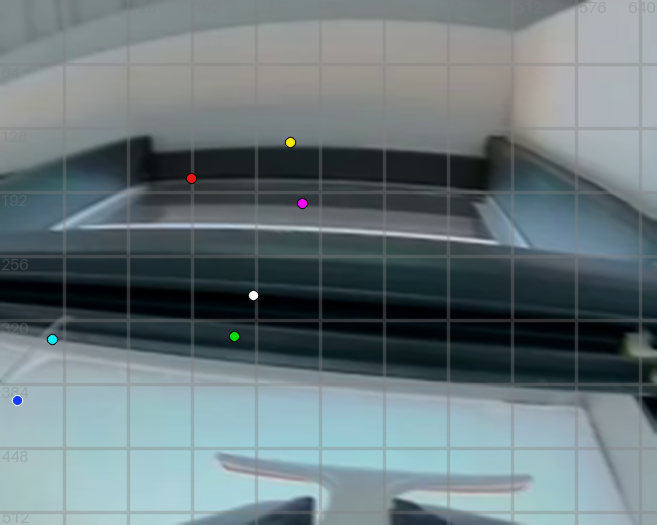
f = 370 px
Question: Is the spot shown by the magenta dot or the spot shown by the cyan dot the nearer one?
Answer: the spot shown by the cyan dot

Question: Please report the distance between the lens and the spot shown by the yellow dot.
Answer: 0.901 meters

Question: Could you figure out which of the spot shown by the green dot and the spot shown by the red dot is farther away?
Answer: the spot shown by the red dot

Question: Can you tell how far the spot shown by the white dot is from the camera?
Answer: 0.209 meters

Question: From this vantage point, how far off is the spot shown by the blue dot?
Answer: 0.230 meters

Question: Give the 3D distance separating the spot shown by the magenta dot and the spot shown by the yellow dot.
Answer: 0.202 meters

